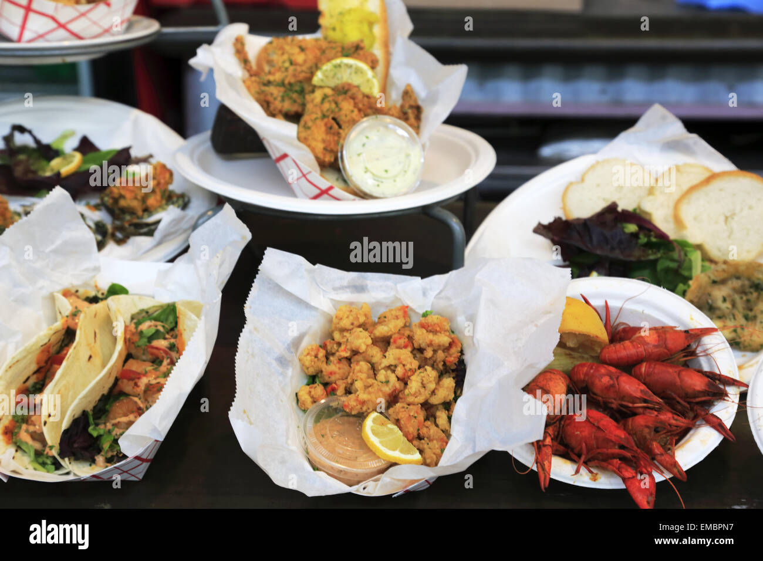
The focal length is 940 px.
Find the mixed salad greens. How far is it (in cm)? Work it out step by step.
Pixel: (624, 248)
Edges: (536, 226), (708, 268)
Size in the image = √((708 − 536)² + (268 − 226)²) = 177 px
Physical size ≈ 14.1 cm
Distance from the camera = focal length × physical size / size in the image = 940 × 14.1 / 177 = 74.9 cm
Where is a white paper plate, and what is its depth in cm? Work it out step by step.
Pixel: (273, 191)
Edges: (188, 179), (490, 170)
Size in the image = √((490 − 188)² + (179 − 170)²) = 302 px
Physical size ≈ 26.2 cm
Distance from the camera = focal length × physical size / size in the image = 940 × 26.2 / 302 = 81.5 cm
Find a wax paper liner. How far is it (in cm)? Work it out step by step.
Pixel: (476, 315)
Edges: (236, 381), (556, 334)
Size in the image = √((556 − 236)² + (381 − 334)²) = 323 px
Physical size ≈ 21.4 cm
Distance from the camera = focal length × physical size / size in the image = 940 × 21.4 / 323 = 62.3 cm
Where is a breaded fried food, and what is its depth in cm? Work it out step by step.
Pixel: (390, 372)
Edges: (309, 345), (454, 403)
Size in the image = √((454 − 309)² + (403 − 345)²) = 156 px
Physical size ≈ 10.4 cm
Distance from the camera = focal length × physical size / size in the image = 940 × 10.4 / 156 = 62.7 cm
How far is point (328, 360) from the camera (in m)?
0.641
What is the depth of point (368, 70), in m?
0.808
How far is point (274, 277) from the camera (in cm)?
64.0
